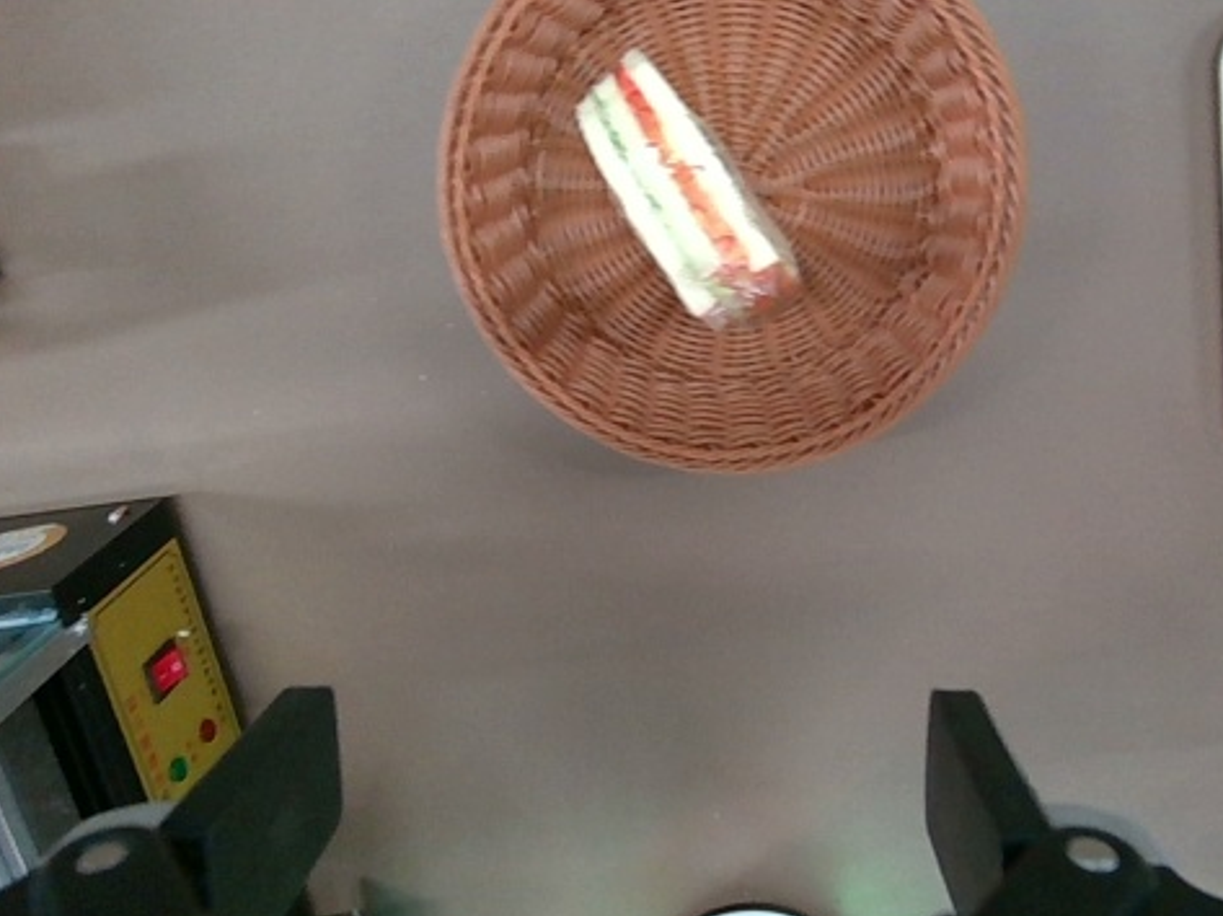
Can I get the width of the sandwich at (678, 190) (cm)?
5.3
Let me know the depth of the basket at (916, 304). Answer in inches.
21.5
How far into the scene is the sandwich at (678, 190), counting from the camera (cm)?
46.3
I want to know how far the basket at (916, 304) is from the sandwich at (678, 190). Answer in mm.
159
